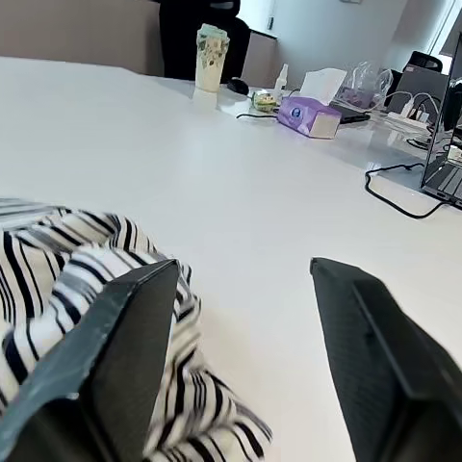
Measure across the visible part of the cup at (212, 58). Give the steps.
Actual span ≈ 7.2 cm
Opposite edges: (196, 55), (223, 61)
Apparent span = √((223 − 196)² + (61 − 55)²) = 28 px
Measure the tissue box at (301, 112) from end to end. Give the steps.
Actual span ≈ 14.4 cm
Opposite edges: (282, 103), (336, 129)
Apparent span = √((336 − 282)² + (129 − 103)²) = 60 px
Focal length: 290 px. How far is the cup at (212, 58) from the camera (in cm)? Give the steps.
Distance from the camera = focal length × actual span / apparent span = 290 × 7.2 / 28 = 74.6 cm
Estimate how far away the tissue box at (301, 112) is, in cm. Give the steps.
Distance from the camera = focal length × actual span / apparent span = 290 × 14.4 / 60 = 69.6 cm
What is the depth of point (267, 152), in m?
0.533
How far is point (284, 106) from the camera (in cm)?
71.3
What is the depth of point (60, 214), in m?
0.208
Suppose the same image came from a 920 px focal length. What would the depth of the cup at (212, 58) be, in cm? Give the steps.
Distance from the camera = focal length × actual span / apparent span = 920 × 7.2 / 28 = 236.6 cm
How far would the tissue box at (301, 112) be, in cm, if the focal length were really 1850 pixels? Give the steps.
Distance from the camera = focal length × actual span / apparent span = 1850 × 14.4 / 60 = 444.0 cm
